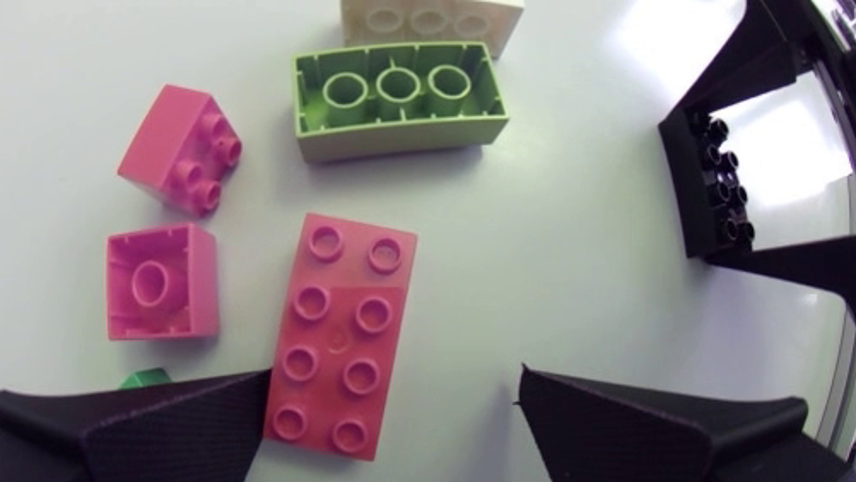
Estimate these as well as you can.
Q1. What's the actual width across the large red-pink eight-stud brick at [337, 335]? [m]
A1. That'd be about 0.030m.

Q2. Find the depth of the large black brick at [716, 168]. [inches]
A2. 4.4in or so.

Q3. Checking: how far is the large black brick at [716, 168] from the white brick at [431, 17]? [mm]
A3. Just about 126mm.

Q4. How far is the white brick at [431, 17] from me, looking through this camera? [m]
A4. About 0.112m from the camera.

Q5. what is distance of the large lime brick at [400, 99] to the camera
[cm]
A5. 10.4cm.

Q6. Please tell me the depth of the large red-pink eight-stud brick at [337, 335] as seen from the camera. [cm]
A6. It's 9.6cm away.

